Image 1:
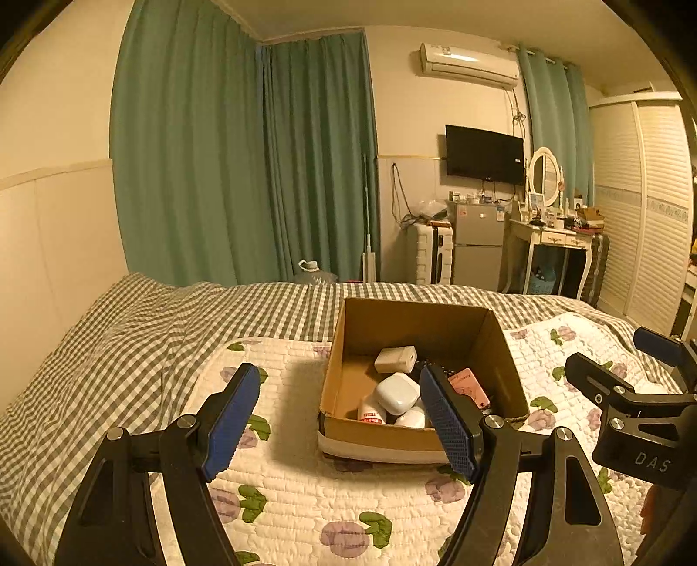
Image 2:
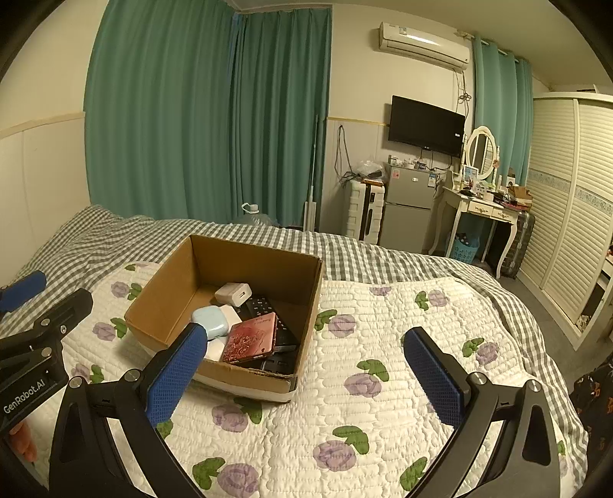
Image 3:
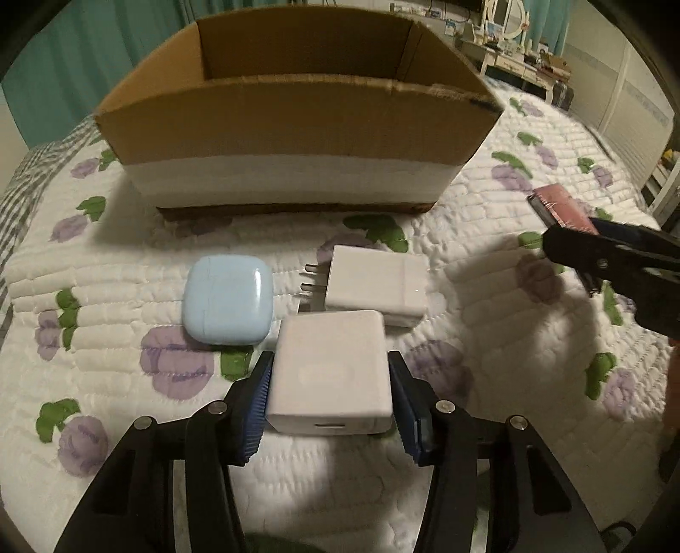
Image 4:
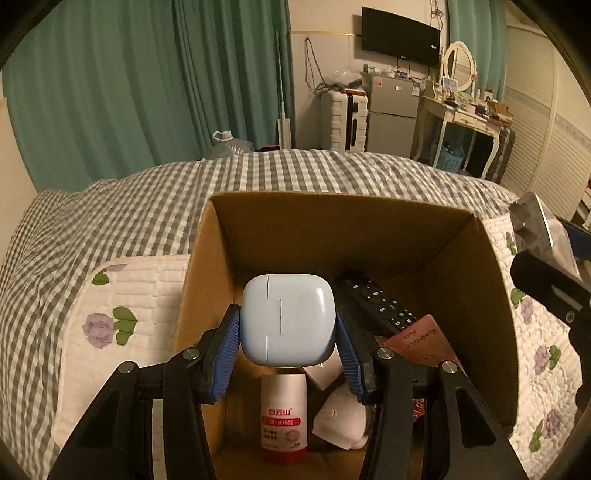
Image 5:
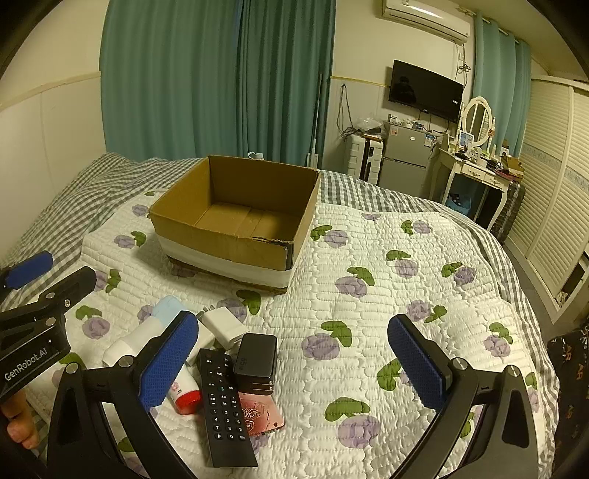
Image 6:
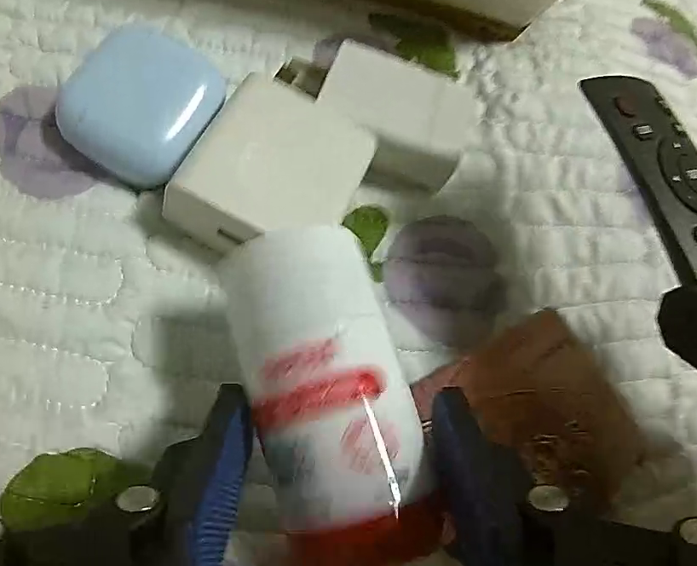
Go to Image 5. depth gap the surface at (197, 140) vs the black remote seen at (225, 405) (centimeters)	133
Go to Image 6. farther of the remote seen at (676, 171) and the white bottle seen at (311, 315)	remote
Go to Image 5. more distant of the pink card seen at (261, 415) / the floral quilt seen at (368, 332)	floral quilt
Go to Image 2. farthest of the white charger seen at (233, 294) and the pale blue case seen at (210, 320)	white charger
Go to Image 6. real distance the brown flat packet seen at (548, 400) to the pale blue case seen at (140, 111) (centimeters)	15
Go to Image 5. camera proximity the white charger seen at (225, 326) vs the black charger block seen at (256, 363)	black charger block
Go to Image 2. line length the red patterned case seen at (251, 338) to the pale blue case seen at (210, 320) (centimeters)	7
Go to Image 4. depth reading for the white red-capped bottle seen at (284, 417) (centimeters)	13
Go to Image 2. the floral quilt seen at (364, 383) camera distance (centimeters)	28
